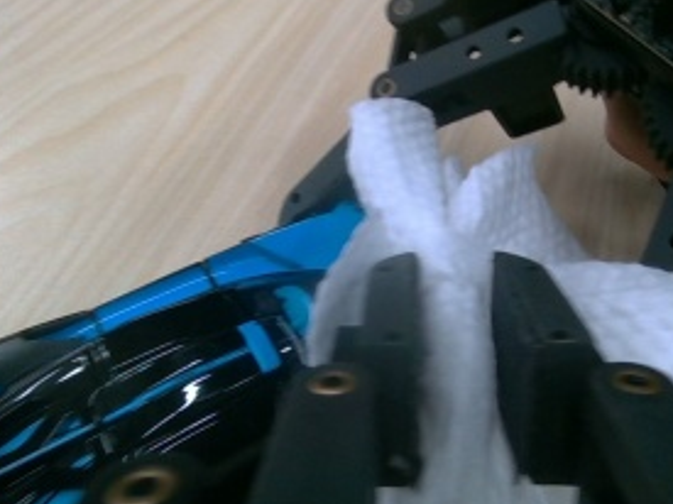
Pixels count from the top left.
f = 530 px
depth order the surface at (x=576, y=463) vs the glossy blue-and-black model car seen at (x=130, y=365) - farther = The glossy blue-and-black model car seen at (x=130, y=365).
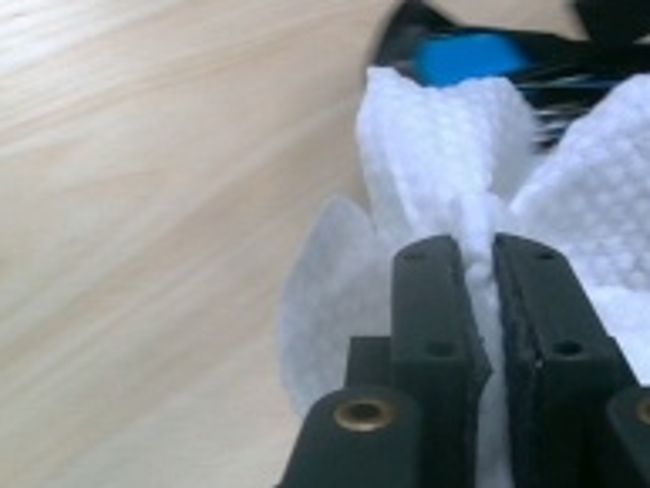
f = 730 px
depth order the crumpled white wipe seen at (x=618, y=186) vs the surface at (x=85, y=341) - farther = The surface at (x=85, y=341).
